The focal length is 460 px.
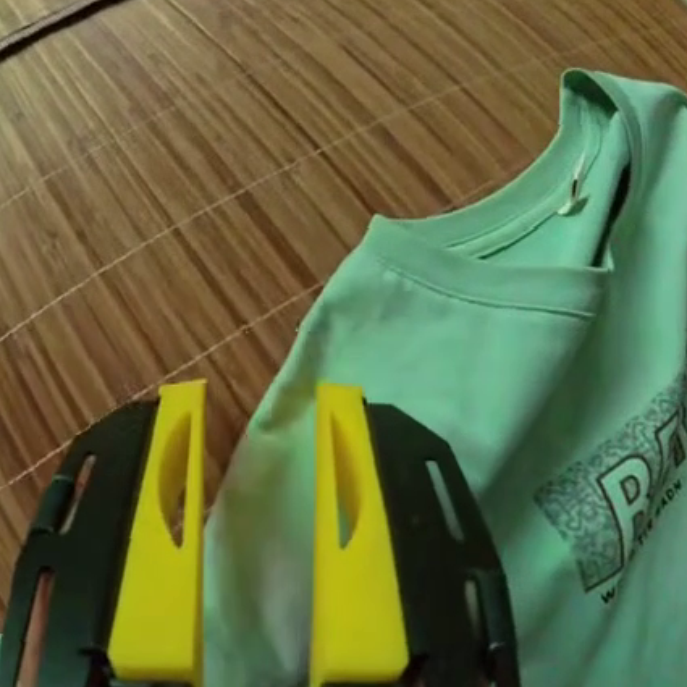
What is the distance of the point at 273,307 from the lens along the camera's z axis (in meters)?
0.176

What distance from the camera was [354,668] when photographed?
0.058m

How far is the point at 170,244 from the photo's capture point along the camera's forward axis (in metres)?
0.178

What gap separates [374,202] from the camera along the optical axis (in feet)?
0.654

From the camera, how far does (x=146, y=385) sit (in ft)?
0.523

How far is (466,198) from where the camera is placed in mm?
210

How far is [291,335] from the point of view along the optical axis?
0.174m
